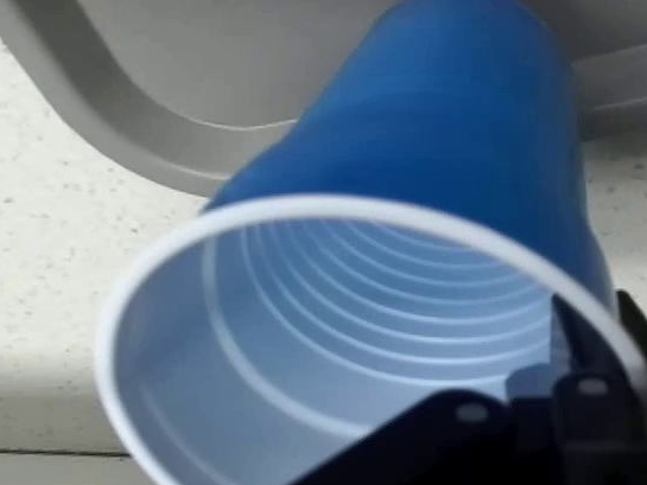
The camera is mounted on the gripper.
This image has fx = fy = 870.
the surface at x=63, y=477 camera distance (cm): 47.1
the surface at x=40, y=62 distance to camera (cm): 27.7
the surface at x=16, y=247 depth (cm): 36.6
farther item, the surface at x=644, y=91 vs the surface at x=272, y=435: surface at x=644, y=91
